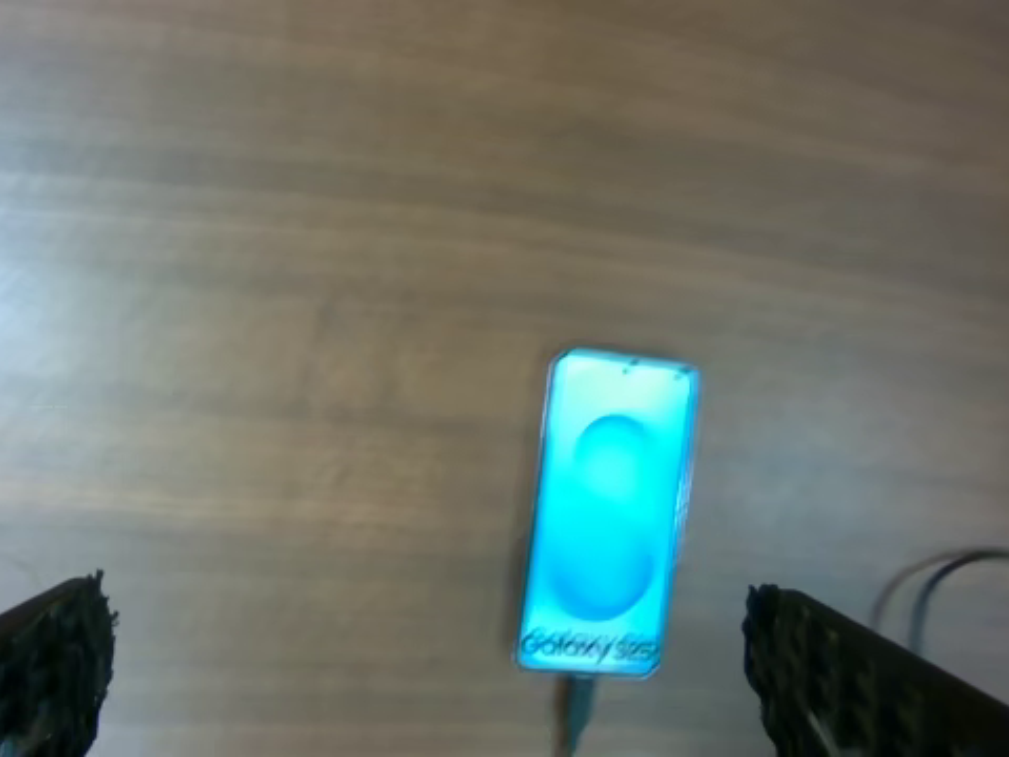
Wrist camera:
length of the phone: 15 centimeters.
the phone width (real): 7 centimeters.
